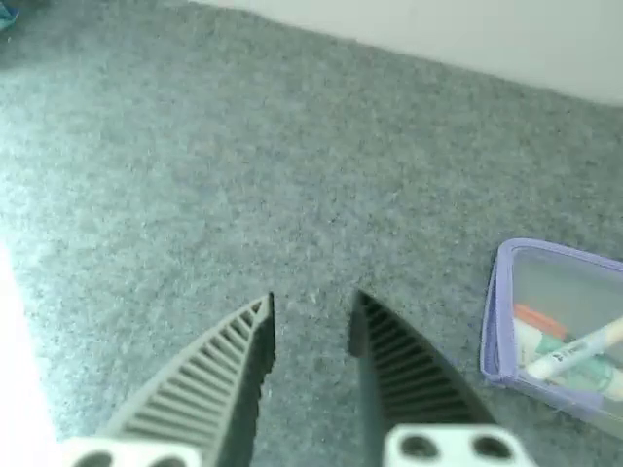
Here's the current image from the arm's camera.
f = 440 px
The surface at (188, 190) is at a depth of 31.5 centimeters.
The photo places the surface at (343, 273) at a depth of 30.1 centimeters.
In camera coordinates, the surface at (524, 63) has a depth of 44.3 centimeters.
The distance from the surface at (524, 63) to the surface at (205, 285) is 38.4 centimeters.
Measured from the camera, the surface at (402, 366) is 9.9 centimeters away.
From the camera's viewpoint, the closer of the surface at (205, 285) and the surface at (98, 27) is the surface at (205, 285).
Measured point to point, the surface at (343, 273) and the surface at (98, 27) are 30.7 centimeters apart.
